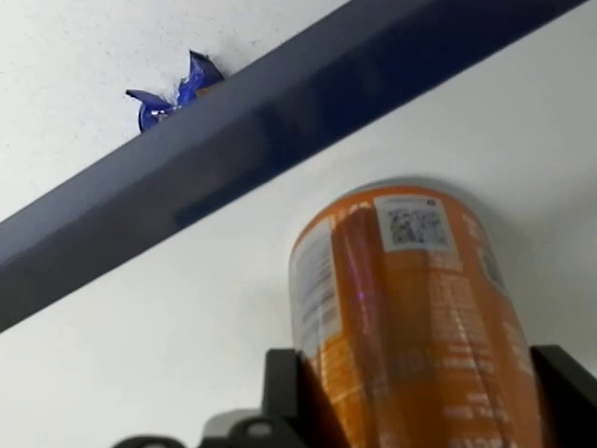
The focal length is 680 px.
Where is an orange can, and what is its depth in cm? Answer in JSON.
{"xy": [409, 291], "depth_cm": 14.7}
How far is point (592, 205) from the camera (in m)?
0.19
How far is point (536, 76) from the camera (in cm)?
16.3
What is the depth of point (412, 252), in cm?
15.4
